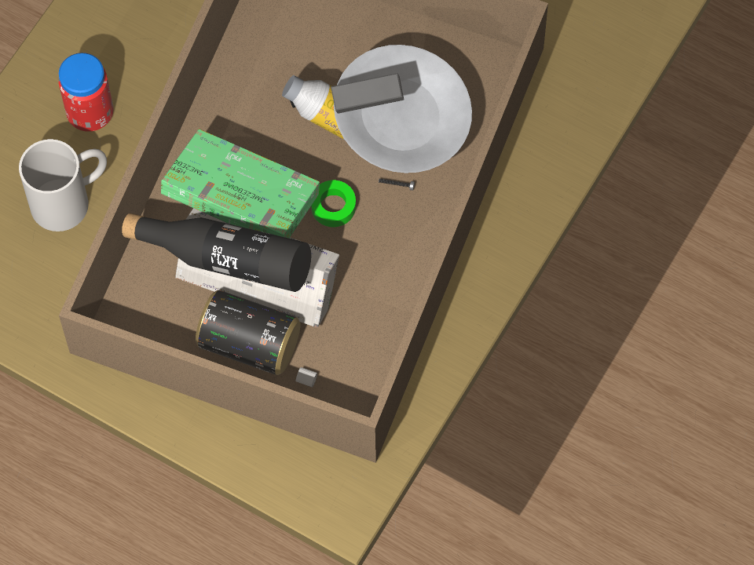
> What's the camera's distance to the jar at [86, 92] (cm)?
341
> The jar at [86, 92] — how wide is it in reality (cm)?
6
> The jar at [86, 92] to the bolt at [397, 183], how far (cm)?
40
